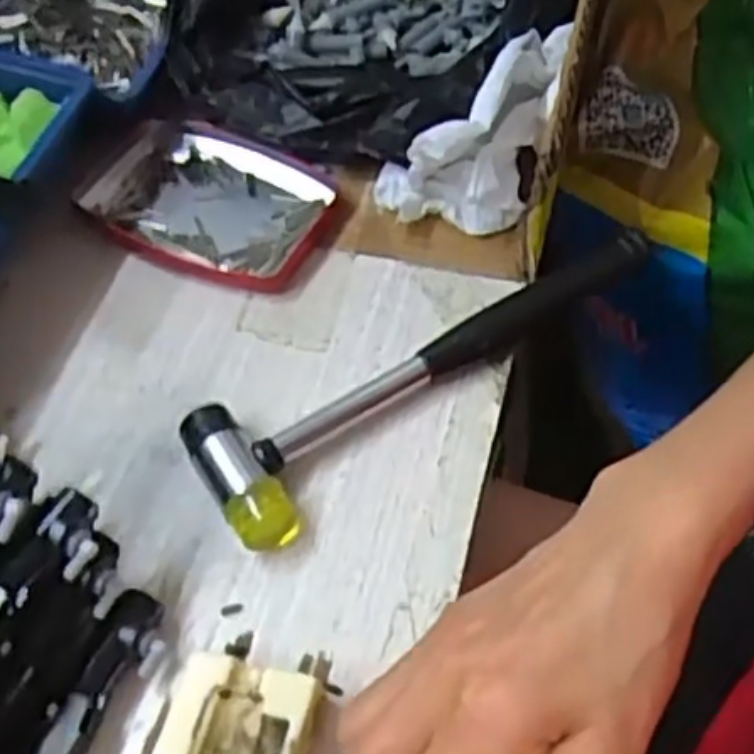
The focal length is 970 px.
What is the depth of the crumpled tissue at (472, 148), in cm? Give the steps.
Edges: (384, 211), (571, 25)
Actual size across the line of sight ≈ 13.5 cm
Size in the image = sqrt((571 - 384)^2 + (211 - 25)^2) = 264 px
Depth = focal length * actual size / size in the image = 970 * 13.5 / 264 = 49.6 cm
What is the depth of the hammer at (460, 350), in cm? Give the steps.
Edges: (182, 444), (647, 255)
Actual size across the line of sight ≈ 22.5 cm
Size in the image = sqrt((647 - 182)^2 + (444 - 255)^2) = 502 px
Depth = focal length * actual size / size in the image = 970 * 22.5 / 502 = 43.5 cm
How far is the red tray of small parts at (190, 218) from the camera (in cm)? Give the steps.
Edges: (108, 166), (315, 249)
Actual size across the line of sight ≈ 11.3 cm
Size in the image = sqrt((315 - 108)^2 + (249 - 166)^2) = 223 px
Depth = focal length * actual size / size in the image = 970 * 11.3 / 223 = 49.2 cm
